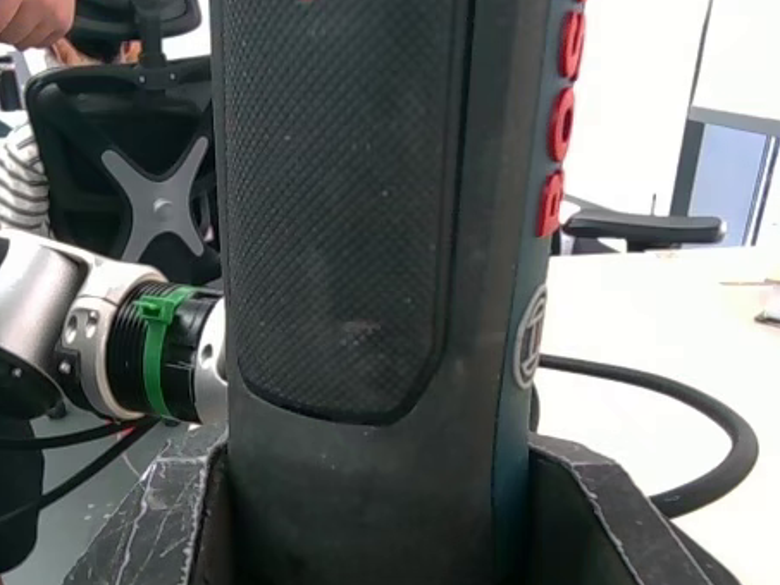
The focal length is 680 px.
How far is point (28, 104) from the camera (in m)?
1.091
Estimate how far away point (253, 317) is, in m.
0.069
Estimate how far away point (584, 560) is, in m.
0.071
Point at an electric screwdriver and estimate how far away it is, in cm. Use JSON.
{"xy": [396, 93], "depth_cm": 5.7}
